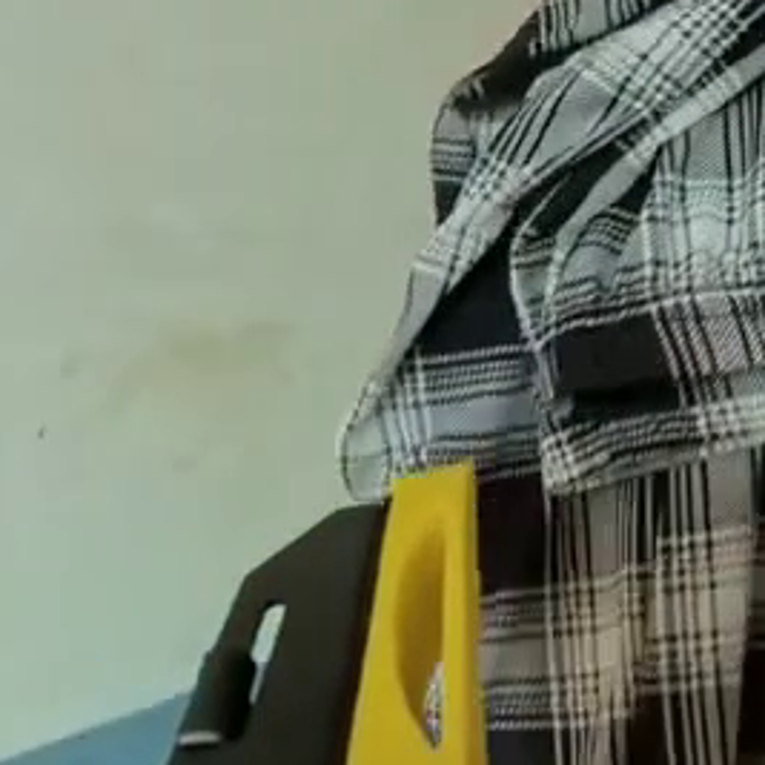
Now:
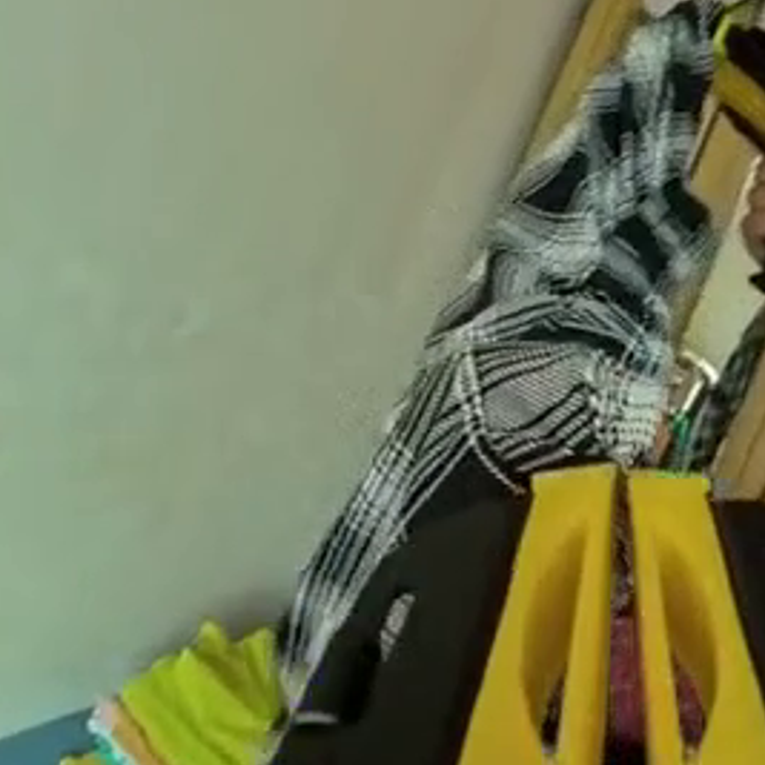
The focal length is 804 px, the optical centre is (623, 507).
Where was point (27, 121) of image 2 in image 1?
[362, 31]
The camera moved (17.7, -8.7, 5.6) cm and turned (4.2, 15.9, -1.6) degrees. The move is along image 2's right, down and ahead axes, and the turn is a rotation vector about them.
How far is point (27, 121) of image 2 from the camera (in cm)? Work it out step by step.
Match in image 1: (362, 31)
Lens distortion: too large to triangulate
Estimated depth ≈ 76.8 cm
